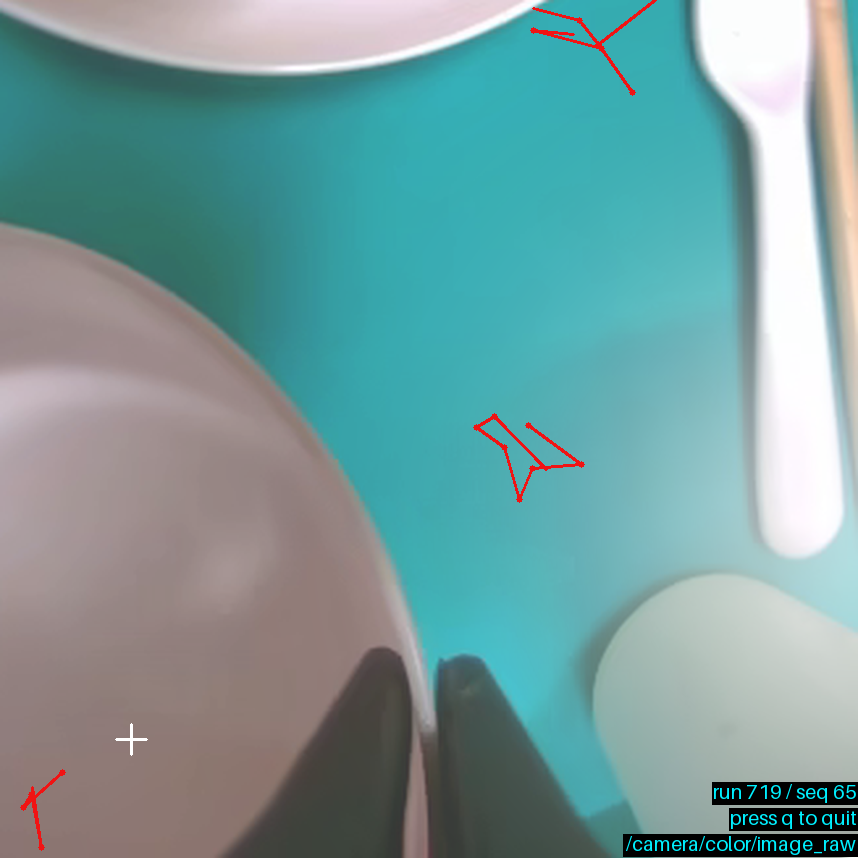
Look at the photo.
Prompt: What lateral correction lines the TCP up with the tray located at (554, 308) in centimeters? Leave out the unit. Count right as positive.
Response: 2.9

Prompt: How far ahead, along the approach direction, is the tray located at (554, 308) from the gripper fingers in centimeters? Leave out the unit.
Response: 10.3

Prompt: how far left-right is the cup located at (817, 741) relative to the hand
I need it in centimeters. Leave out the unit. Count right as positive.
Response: 6.8

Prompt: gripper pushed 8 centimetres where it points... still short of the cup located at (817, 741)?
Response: Nope.

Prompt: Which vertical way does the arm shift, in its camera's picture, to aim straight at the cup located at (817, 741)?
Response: down

